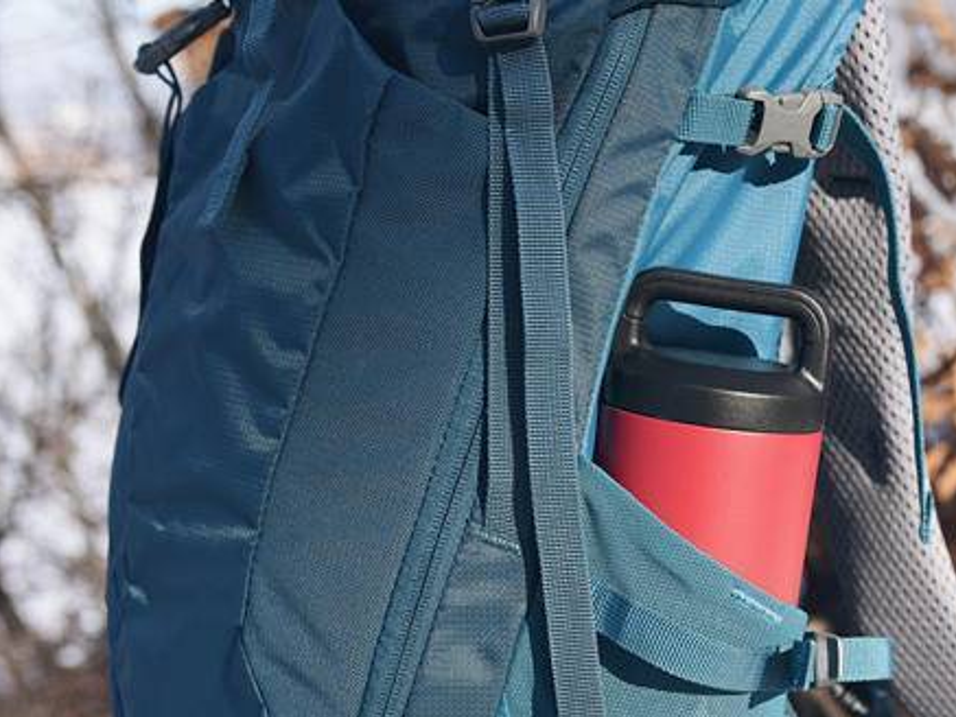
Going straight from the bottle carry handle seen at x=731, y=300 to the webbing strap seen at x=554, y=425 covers 79 mm.
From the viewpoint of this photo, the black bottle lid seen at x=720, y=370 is 801 mm away.
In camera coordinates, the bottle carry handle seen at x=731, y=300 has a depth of 804 mm.
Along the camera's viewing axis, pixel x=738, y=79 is 800 mm out.
